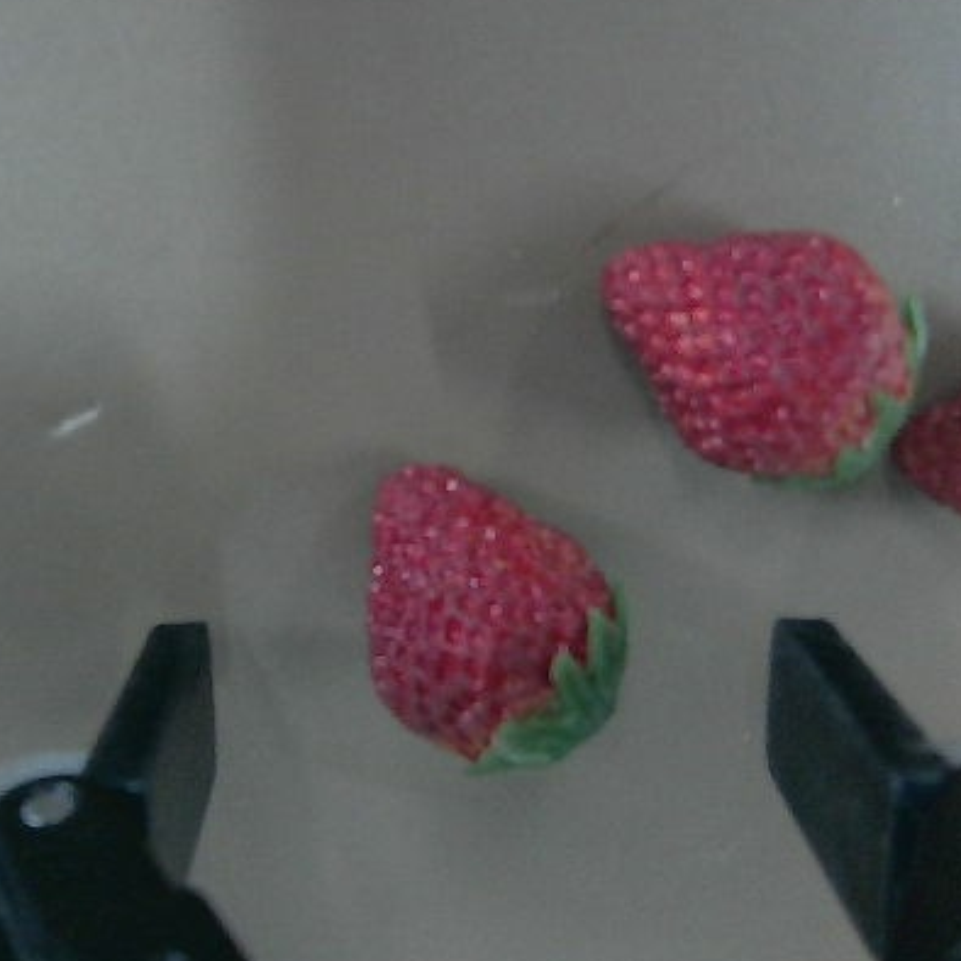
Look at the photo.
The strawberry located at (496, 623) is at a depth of five inches.
